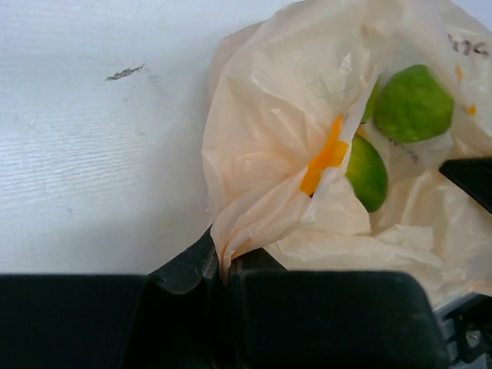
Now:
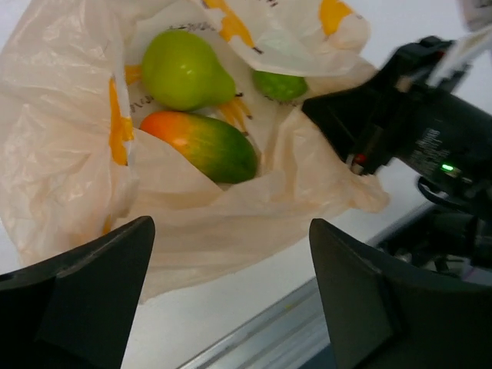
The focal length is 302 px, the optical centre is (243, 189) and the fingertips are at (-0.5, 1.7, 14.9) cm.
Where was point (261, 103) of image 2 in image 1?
[377, 136]
